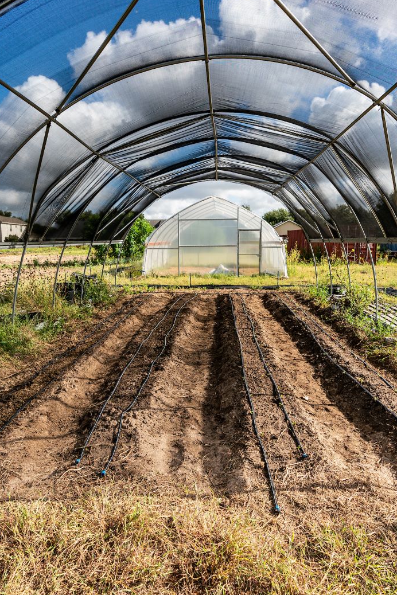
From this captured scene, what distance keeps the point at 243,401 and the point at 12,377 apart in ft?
10.5

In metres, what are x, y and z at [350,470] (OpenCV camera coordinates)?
(1.24, 1.42, 3.61)

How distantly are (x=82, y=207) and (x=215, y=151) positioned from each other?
3222 mm

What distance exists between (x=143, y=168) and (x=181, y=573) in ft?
28.0

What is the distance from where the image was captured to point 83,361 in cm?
627

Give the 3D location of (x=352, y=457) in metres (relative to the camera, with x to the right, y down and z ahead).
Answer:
(1.36, 1.41, 3.89)

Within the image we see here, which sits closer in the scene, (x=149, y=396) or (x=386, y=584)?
(x=386, y=584)

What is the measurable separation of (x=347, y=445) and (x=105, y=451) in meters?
2.24

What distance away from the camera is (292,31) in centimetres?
441

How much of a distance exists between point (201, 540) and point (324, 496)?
1.06 m

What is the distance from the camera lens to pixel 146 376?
5.65m

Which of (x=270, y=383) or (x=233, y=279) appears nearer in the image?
(x=270, y=383)

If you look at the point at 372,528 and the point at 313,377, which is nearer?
the point at 372,528

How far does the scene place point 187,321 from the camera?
8.93 m

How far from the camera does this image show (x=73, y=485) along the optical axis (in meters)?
3.35

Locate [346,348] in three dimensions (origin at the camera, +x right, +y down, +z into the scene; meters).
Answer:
(2.38, 0.83, 7.08)

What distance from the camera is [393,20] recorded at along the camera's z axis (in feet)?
12.5

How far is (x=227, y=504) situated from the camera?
3.12 metres

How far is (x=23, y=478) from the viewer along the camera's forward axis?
350 cm

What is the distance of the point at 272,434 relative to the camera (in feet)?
13.7

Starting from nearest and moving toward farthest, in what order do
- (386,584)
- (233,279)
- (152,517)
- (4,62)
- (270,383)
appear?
(386,584) → (152,517) → (4,62) → (270,383) → (233,279)

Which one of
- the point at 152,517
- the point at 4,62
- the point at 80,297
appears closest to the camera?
the point at 152,517

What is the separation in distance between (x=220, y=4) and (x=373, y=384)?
453 cm
